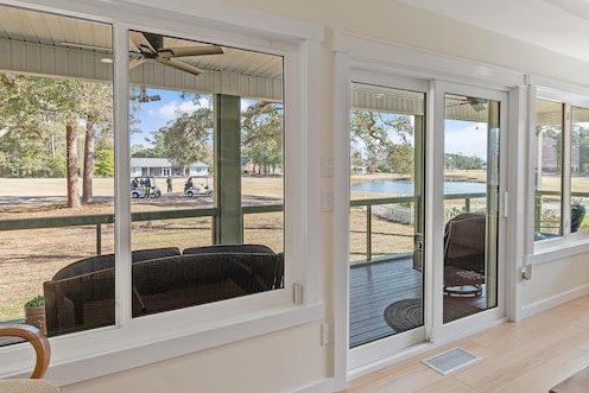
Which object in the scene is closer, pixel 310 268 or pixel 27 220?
pixel 310 268

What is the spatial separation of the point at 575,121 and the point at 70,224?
487cm

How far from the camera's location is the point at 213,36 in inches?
72.6

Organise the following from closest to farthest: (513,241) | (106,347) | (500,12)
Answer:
(106,347) < (500,12) < (513,241)

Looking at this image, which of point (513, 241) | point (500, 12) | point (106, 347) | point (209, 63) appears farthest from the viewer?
point (513, 241)

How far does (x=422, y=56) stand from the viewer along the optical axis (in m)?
2.42

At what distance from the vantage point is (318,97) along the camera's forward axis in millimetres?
2062

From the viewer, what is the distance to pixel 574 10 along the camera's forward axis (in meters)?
2.49

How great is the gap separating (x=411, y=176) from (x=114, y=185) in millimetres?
1991

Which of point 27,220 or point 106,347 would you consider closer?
point 106,347

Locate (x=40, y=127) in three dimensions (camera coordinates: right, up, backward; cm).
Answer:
(-172, 47, -244)

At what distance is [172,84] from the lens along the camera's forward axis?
6.67ft

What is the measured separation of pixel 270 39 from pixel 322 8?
1.24ft

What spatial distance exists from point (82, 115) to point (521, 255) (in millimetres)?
3635

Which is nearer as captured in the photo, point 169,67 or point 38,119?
point 169,67

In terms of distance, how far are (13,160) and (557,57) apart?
4558mm

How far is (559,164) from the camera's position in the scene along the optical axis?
3.71 m

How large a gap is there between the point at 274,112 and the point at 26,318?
1802 millimetres

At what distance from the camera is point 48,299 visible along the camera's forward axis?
196 centimetres

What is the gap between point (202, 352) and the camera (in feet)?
6.07

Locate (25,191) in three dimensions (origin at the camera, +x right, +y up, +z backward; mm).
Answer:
(-1844, 38, -2502)

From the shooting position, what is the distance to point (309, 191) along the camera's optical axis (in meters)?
2.08

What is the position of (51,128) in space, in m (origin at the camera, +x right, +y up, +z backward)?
(-1.65, 0.46, -2.44)
